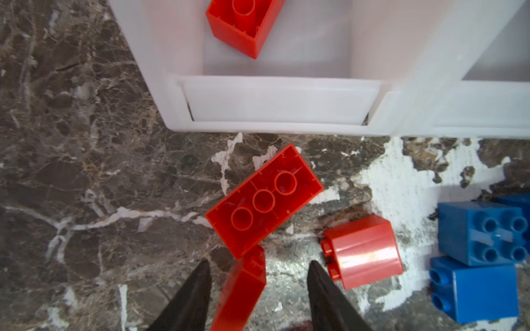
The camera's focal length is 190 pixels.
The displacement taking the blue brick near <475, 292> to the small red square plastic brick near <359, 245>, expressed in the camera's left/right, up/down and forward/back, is 0.071 m left, 0.027 m up and 0.001 m forward.
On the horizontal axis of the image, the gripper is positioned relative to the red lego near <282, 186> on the left.
